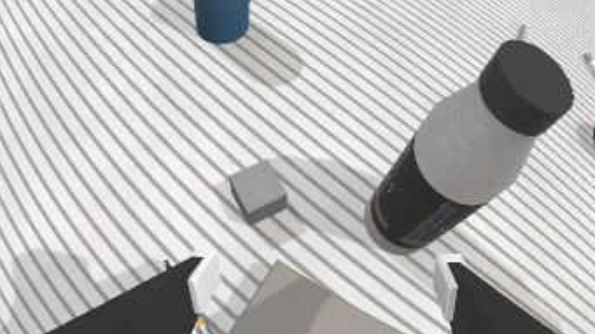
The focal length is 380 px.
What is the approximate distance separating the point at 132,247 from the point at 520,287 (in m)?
0.234

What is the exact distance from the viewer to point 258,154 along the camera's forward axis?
8.92 inches

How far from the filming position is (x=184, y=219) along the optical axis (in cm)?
20.4

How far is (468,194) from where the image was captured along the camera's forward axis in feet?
0.418

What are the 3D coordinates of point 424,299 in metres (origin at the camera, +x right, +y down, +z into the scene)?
(0.069, 0.076, 0.194)

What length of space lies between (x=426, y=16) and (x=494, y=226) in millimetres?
198

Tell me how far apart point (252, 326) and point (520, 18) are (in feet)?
1.277

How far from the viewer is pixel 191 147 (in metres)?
0.224

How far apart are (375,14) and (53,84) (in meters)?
0.264

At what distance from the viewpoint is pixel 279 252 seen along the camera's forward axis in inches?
7.91

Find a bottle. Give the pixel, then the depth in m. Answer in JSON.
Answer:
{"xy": [468, 149], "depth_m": 0.116}

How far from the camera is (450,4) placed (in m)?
0.322

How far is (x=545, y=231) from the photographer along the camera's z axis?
22.0 cm

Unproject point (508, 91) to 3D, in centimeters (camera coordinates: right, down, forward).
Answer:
(6.0, -2.2, 9.4)

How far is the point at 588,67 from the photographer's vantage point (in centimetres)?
31.3
